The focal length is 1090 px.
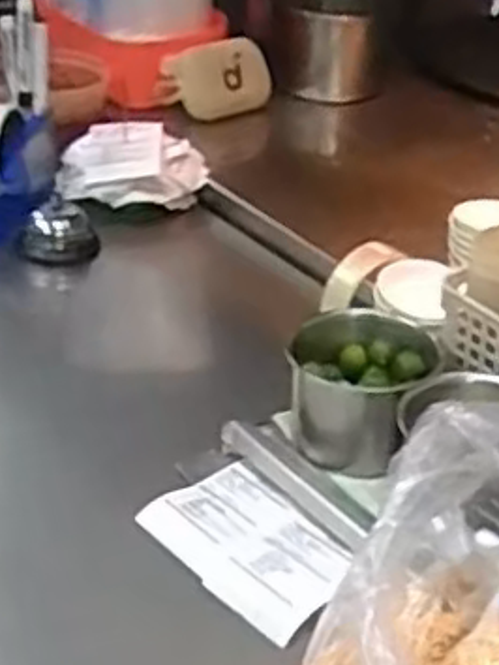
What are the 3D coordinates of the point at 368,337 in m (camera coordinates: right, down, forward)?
(0.096, 0.004, 0.874)

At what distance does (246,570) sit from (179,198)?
0.57 m

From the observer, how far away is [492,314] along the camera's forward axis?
2.661ft

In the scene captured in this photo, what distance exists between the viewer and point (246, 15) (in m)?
1.48

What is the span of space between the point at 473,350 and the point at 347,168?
584mm

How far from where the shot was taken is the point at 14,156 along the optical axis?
3.910 feet

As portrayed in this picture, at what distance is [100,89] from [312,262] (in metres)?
0.32

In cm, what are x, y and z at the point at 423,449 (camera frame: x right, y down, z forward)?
(7.8, 5.3, 48.6)

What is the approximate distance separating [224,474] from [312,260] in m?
0.48

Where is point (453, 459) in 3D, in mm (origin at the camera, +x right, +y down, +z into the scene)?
(92, 57, 486)

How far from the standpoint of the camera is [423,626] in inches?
19.74

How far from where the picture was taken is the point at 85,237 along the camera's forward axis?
1.13 metres

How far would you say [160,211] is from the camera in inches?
46.70

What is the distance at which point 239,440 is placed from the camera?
84.6cm

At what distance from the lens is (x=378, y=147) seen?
1367 millimetres

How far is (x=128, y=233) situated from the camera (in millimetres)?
1151

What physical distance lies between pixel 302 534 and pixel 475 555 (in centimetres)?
28.0
